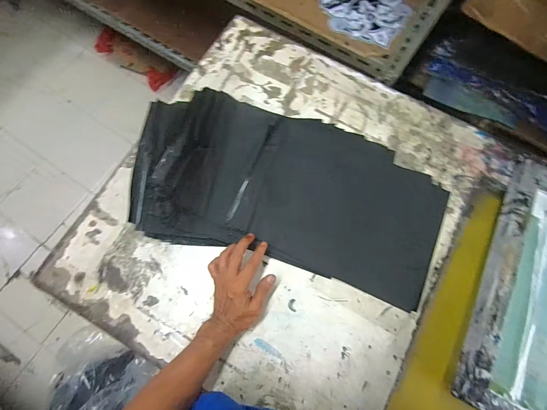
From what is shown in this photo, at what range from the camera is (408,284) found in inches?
22.06

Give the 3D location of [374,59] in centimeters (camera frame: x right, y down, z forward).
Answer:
(21.6, -31.3, 64.1)

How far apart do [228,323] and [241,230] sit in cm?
16.2

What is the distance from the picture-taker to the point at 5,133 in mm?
1478

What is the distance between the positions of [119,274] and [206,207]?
0.197 metres

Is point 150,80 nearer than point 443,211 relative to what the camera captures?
No

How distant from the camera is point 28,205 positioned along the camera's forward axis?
1.457 metres

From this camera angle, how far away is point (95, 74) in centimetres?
154.0

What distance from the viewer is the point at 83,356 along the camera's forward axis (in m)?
1.134

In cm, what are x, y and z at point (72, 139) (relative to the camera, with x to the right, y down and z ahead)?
(-102.7, -33.2, 152.6)

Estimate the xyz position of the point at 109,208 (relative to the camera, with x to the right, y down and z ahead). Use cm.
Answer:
(-31.6, 0.7, 57.6)

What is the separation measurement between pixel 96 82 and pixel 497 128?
68.57 inches

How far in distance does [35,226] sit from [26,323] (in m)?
0.474

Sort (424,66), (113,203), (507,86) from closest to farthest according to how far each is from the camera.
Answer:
(113,203), (507,86), (424,66)

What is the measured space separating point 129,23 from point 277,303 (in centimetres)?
117.2

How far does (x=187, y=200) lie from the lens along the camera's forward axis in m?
0.542

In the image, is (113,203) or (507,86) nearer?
(113,203)

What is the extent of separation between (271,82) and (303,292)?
452 millimetres

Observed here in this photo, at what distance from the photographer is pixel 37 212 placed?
1.483m

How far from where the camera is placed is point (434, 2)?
48.8 centimetres

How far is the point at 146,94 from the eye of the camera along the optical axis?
152.1 centimetres

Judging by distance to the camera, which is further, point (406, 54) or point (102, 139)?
point (102, 139)

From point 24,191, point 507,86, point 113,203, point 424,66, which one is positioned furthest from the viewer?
point 24,191
